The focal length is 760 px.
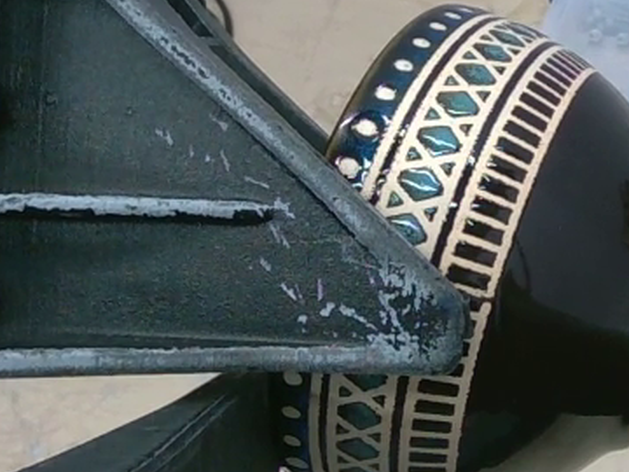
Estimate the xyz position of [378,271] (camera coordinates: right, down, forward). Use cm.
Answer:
(1.0, 0.5, 11.2)

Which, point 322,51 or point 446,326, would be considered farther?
point 322,51

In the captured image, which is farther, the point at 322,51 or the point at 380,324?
the point at 322,51

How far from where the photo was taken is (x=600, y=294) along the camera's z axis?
12.6 centimetres

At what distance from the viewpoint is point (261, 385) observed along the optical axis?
0.410ft

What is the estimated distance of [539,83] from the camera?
5.10 inches

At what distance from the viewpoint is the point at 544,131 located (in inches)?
4.93

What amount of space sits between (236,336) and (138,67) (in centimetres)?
4.3

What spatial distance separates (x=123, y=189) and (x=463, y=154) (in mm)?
52

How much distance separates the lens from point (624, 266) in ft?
0.421

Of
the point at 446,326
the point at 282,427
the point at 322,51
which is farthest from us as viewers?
the point at 322,51

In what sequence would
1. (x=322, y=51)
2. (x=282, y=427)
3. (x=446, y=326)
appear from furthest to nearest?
(x=322, y=51) → (x=282, y=427) → (x=446, y=326)

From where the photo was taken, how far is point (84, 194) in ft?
0.390

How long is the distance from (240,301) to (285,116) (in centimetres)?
3.0

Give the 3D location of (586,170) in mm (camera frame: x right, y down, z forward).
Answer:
(47, -11, 126)

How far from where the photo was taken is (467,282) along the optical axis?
0.119m

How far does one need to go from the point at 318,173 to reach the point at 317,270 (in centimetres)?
1.4

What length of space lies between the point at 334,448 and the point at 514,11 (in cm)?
46.4

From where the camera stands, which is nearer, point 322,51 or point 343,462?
point 343,462

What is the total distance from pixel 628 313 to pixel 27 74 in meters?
0.106

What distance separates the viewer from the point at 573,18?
0.447 meters

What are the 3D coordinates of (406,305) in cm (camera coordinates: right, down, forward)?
(1.4, 1.0, 11.2)

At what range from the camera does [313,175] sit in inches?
4.38
